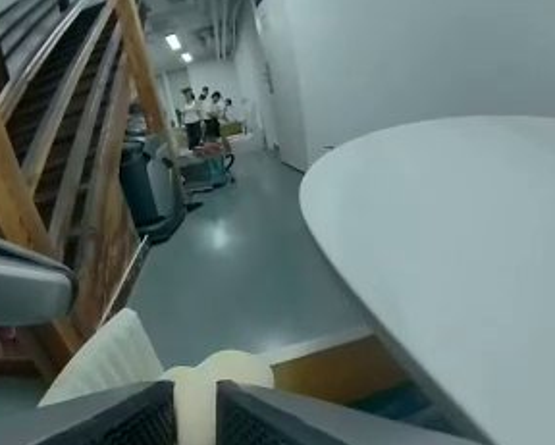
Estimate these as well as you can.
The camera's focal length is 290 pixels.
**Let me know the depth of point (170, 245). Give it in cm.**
197.3 centimetres

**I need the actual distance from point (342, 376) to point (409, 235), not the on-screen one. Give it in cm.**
18.3 centimetres

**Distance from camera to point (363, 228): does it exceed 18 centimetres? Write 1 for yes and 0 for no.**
0

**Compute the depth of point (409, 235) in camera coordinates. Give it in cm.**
13.0 centimetres

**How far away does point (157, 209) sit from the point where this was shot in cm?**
192.1 centimetres

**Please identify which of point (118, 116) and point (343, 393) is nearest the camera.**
point (343, 393)

